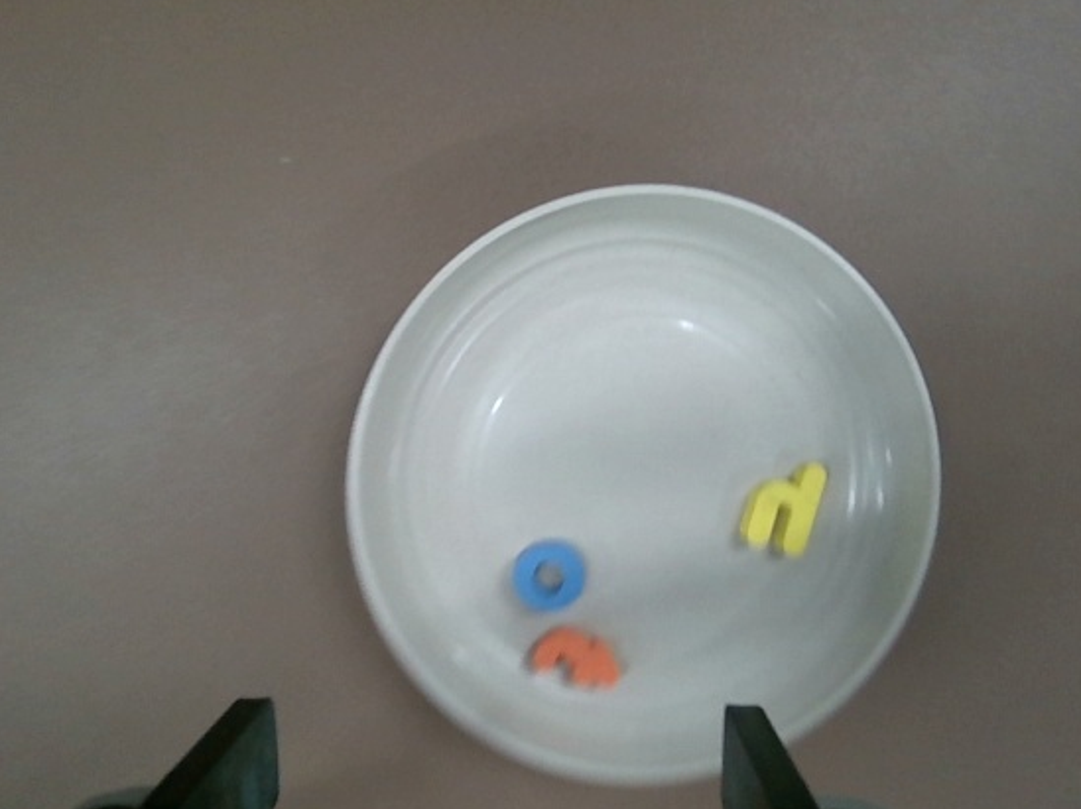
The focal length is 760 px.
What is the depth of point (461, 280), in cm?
24.5
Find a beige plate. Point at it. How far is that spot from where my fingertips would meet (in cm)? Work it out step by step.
Where the fingertips would meet: at (506, 721), depth ≈ 16.4 cm
Beige plate: at (652, 341), depth ≈ 26.8 cm
Forward = object depth − fingertip depth = 26.8 − 16.4 = 10.4 cm
Right of the fingertips ≈ 4.5 cm
Down from the fingertips ≈ -9.6 cm
Distance = √(forward² + right² + down²) = √(10.4² + 4.5² + (-9.6)²) = 14.9 cm
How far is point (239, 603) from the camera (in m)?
0.27
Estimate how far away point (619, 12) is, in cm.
26.4
